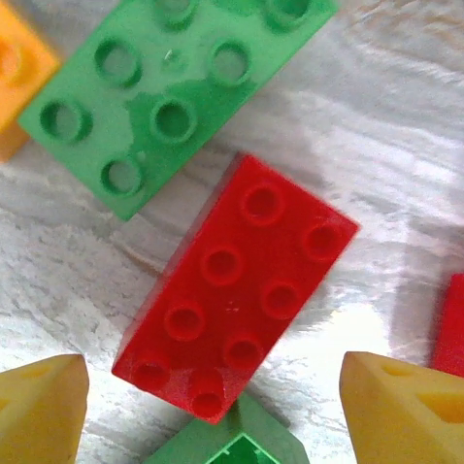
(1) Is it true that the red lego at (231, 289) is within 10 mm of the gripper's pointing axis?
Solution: no
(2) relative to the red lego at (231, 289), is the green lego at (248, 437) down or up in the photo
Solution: down
